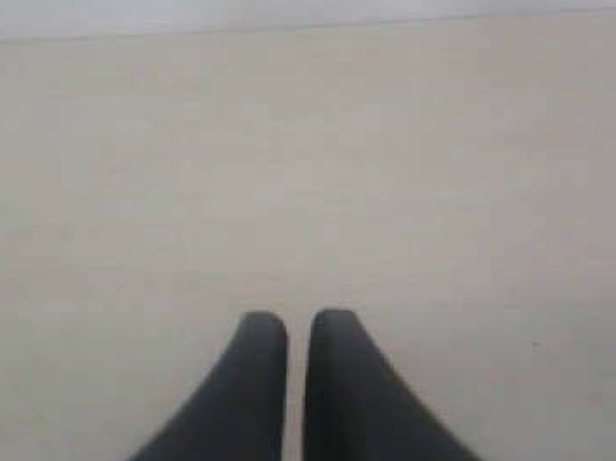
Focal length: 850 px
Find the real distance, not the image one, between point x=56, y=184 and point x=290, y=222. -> Estimated: 14.2 cm.
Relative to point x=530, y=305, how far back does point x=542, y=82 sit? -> Around 18.6 cm, I think.
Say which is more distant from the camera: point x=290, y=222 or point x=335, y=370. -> Point x=290, y=222, I'd say.
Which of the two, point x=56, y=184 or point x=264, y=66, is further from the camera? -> Point x=264, y=66, I'd say.
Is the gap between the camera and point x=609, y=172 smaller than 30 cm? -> no
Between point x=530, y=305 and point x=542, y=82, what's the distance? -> Straight line: 23.9 cm.
